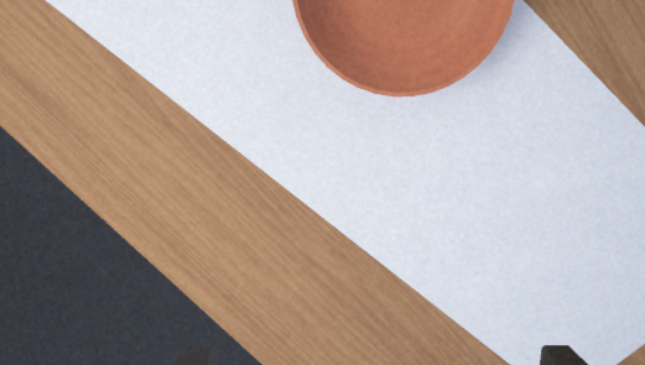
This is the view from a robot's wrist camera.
what depth is the surface at column 219, row 254 at
Tell me briefly.
That's 478 mm.
Please report the distance between the lens and the surface at column 399, row 229. Tell me briefly.
457 mm or so.
Does the gap between the lens and the surface at column 443, row 41 exceed 220 mm?
Yes
Which sits closer to the camera, the surface at column 185, row 301 or the surface at column 520, row 111, in this frame? Tell me briefly.
It's the surface at column 520, row 111.
